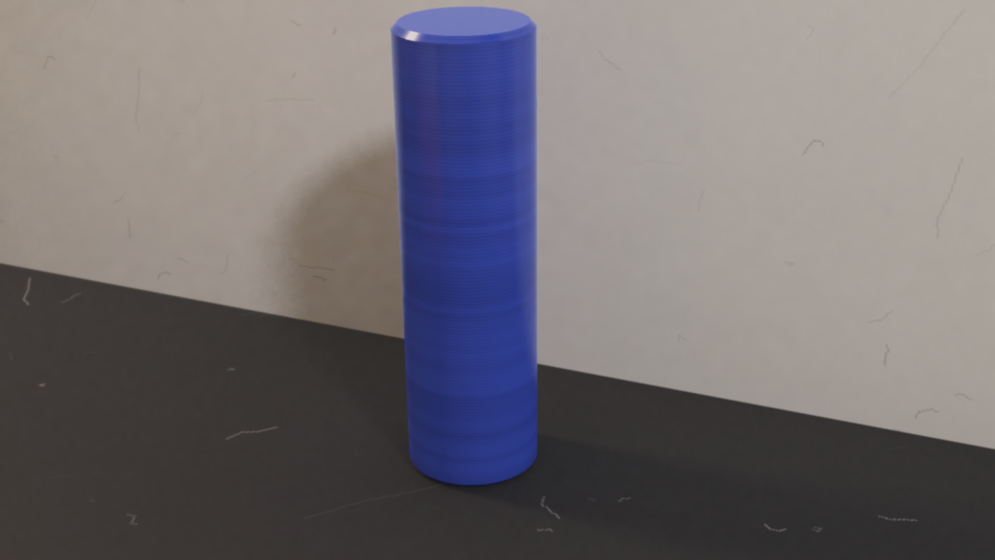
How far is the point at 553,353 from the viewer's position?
0.30 metres

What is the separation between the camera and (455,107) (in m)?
0.23

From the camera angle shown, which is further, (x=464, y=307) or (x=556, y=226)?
(x=556, y=226)

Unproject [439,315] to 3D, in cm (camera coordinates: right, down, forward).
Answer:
(-1.1, 0.6, 24.1)

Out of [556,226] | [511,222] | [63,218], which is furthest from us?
[63,218]

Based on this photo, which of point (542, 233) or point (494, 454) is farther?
point (542, 233)

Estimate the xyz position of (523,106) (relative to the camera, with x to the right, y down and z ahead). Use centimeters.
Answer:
(0.5, -3.0, 23.0)

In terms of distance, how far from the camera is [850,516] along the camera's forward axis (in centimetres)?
24.5

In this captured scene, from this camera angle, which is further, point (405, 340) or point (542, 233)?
point (542, 233)

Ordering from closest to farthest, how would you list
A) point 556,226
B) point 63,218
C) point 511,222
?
point 511,222 → point 556,226 → point 63,218

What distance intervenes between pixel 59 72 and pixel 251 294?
7.3 centimetres

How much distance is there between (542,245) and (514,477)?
0.188ft

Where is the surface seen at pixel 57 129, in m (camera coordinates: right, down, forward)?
(-0.112, -0.038, 0.336)

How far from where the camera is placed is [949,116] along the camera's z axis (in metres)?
0.25

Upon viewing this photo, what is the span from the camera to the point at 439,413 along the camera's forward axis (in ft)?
0.82

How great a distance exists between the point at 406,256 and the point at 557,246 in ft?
0.18

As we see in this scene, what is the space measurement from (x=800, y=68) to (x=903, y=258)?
0.140 ft

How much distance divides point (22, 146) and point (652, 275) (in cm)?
17.1

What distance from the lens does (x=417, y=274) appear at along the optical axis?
24.1cm

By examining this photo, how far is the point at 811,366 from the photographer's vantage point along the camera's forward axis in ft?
0.91

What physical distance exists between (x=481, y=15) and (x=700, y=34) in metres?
0.05

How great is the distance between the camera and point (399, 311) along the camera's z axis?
31.4 centimetres

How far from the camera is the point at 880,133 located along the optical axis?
0.827 ft
